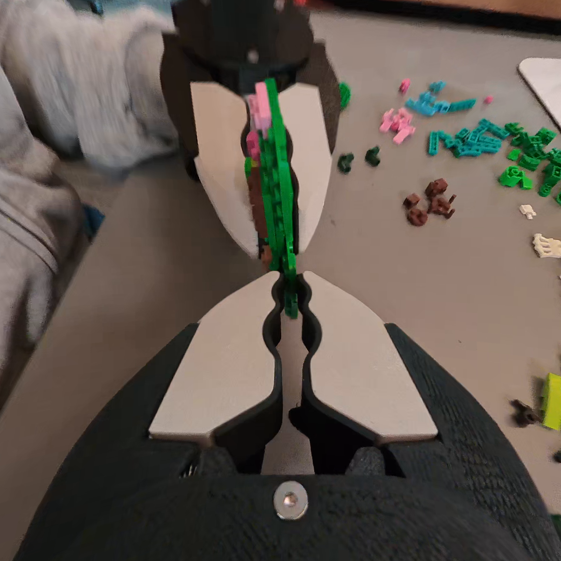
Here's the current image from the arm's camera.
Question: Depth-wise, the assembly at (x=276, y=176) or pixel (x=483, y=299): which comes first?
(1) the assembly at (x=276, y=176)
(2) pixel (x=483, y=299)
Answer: 1

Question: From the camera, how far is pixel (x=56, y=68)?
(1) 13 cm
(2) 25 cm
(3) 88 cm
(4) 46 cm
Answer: 2

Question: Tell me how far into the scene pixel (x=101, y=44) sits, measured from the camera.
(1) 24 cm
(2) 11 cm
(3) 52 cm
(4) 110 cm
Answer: 1

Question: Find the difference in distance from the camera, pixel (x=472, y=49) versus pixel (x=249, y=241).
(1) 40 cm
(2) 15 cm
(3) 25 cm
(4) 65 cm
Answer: 3

